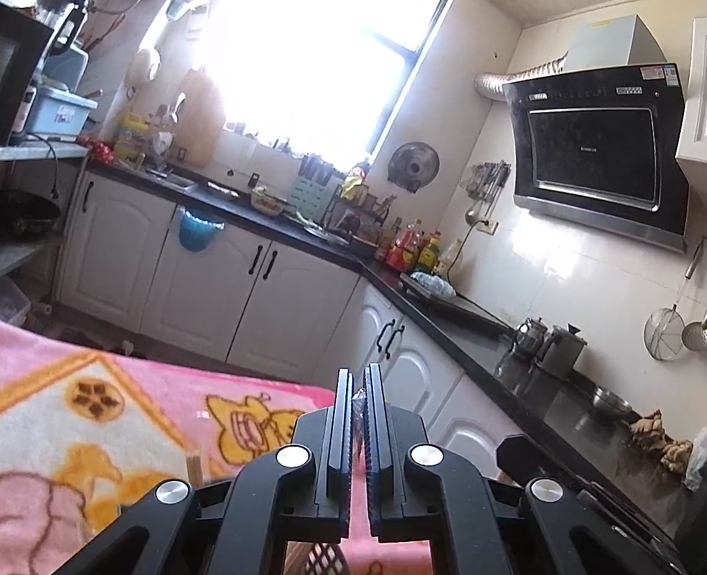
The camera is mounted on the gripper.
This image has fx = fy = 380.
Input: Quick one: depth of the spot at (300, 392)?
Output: 0.73 m
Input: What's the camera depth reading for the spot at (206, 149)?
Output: 1.78 m
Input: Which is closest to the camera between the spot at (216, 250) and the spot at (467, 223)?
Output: The spot at (216, 250)
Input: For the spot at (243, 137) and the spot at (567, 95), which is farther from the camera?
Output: The spot at (243, 137)
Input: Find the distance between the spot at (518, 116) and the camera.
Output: 1.47 m
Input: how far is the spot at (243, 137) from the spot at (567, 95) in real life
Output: 1.56 m
